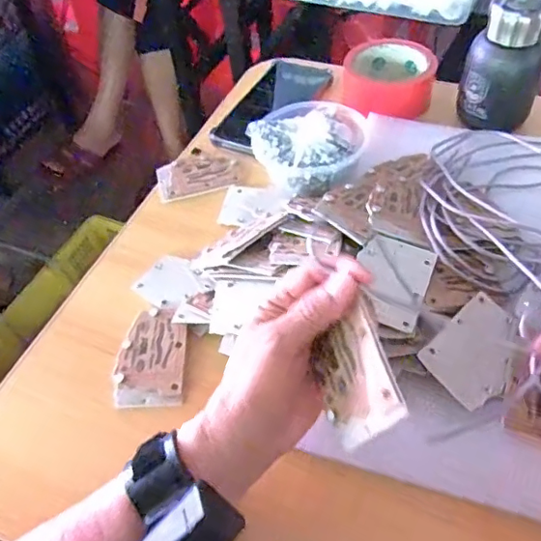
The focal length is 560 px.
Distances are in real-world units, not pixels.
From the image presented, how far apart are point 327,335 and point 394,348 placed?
3.01 inches

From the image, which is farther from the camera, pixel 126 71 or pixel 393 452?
pixel 126 71

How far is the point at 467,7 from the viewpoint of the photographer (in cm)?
65.6

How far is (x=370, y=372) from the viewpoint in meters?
0.29

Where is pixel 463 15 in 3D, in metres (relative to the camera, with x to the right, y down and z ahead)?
(0.230, -0.304, 0.666)

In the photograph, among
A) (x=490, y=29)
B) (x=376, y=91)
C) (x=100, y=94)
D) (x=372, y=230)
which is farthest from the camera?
(x=100, y=94)

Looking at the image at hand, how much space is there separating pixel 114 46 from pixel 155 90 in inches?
5.41

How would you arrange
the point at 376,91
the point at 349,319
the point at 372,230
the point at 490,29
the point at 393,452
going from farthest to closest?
1. the point at 376,91
2. the point at 490,29
3. the point at 372,230
4. the point at 393,452
5. the point at 349,319

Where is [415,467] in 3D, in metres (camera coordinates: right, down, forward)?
(0.089, 0.121, 0.342)

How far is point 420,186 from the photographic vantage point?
486mm

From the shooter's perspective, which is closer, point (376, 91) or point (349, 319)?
point (349, 319)

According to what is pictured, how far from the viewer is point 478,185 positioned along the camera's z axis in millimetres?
513

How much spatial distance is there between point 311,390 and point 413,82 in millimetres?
403

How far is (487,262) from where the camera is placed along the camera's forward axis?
1.461 ft

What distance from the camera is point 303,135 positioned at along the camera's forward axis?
51.1 centimetres

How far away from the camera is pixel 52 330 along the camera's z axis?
0.47 metres

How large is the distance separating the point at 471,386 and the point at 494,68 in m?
0.33

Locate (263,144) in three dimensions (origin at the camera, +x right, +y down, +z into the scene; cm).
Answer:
(-0.7, -11.8, 52.3)

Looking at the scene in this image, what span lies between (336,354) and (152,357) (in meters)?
0.18

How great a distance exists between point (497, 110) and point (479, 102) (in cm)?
1.9

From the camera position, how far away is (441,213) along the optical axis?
46.2 centimetres

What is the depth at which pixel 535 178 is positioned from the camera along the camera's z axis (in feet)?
1.68

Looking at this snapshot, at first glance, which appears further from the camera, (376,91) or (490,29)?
(376,91)
